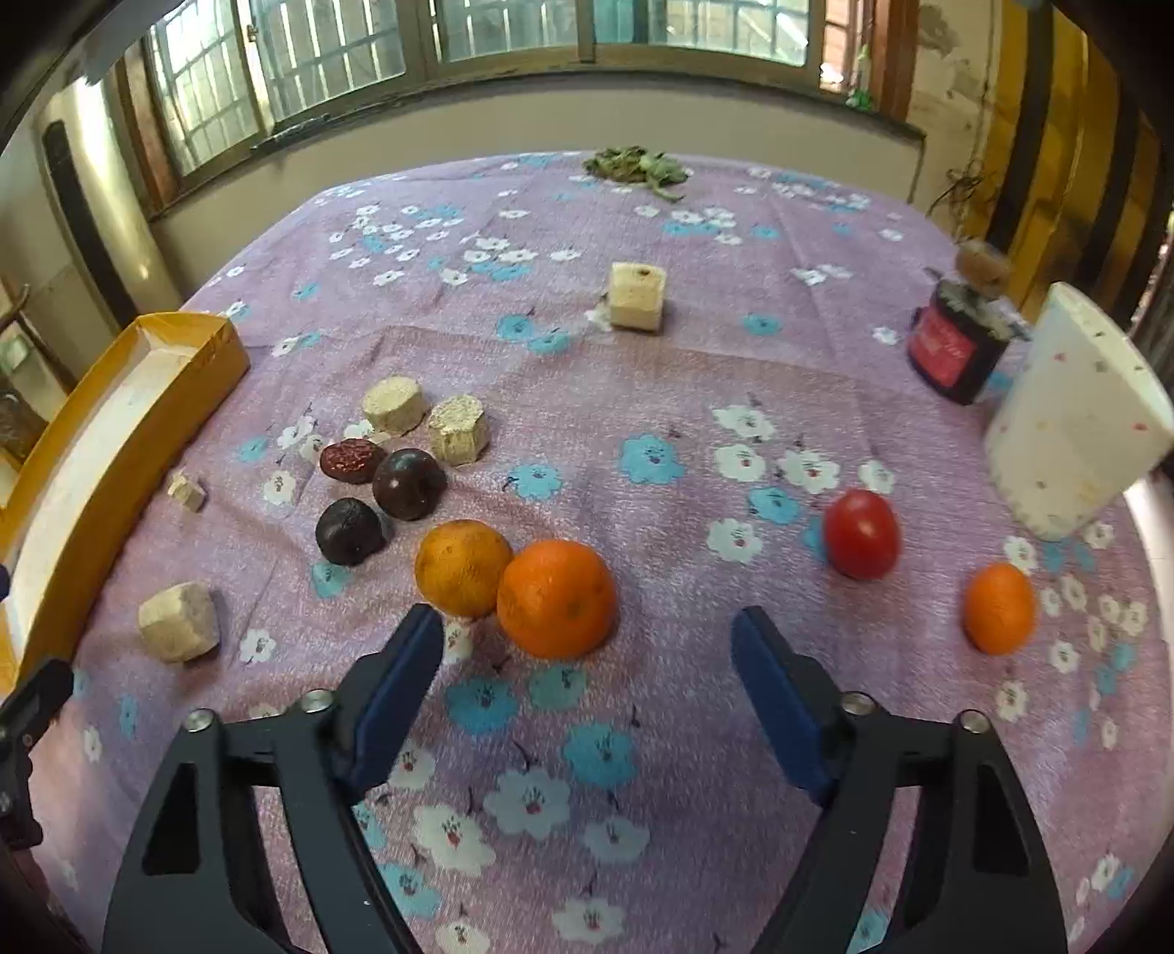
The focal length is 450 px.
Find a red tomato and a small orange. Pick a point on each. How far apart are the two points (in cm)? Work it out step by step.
Red tomato: at (862, 534), depth ≈ 12.9 cm
Small orange: at (556, 594), depth ≈ 11.9 cm
Offset across the image ≈ 10.1 cm
Depth offset = 12.9 − 11.9 = 1.0 cm
Distance = √(offset across the image² + depth offset²) = √(10.1² + 1.0²) = 10.1 cm
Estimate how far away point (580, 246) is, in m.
0.29
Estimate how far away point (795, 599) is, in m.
0.14
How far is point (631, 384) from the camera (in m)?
0.20
